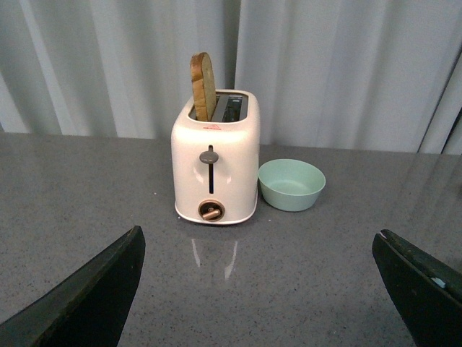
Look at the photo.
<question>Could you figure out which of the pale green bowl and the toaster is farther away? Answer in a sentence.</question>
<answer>The pale green bowl lies farther out.</answer>
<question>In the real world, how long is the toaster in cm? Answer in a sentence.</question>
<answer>It's about 19 cm long.</answer>
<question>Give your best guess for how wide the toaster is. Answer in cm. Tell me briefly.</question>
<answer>About 12 cm across.</answer>
